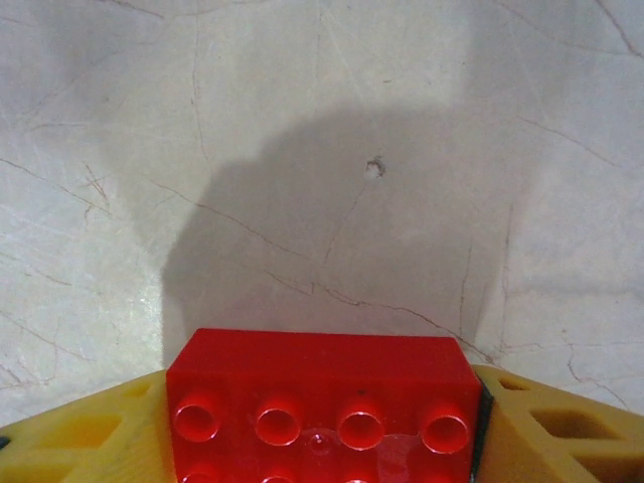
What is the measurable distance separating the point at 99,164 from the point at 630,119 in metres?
0.115

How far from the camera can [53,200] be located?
0.092 metres

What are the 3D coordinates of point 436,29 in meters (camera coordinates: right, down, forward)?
(0.024, -0.043, 0.079)

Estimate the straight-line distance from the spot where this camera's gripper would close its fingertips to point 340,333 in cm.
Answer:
1.4

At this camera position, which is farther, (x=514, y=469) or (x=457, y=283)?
(x=457, y=283)

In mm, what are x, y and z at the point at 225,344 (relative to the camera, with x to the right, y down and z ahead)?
(-21, 23, 90)

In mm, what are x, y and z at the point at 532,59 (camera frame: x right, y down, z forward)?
(44, -37, 79)

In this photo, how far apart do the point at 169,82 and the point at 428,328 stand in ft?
0.265

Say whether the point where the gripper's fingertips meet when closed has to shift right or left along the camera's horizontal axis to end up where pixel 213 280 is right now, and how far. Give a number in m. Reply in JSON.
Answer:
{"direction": "left", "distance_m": 0.026}

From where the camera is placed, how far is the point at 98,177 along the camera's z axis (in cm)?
9.0

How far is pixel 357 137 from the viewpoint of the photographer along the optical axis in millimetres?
85

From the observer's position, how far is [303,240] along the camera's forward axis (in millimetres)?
91

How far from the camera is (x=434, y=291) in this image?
92 mm

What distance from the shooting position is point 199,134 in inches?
3.40

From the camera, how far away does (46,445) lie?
6.6 cm

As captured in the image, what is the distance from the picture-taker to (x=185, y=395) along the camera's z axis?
7.9 cm

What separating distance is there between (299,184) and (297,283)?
0.023m

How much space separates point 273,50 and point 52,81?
49 mm

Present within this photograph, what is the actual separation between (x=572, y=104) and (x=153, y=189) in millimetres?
92

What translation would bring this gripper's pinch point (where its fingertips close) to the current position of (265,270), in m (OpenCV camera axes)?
(-0.014, -0.029, 0.001)

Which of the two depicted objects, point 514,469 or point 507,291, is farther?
point 507,291

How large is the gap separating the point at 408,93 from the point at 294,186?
3.1cm

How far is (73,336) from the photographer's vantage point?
0.100 m
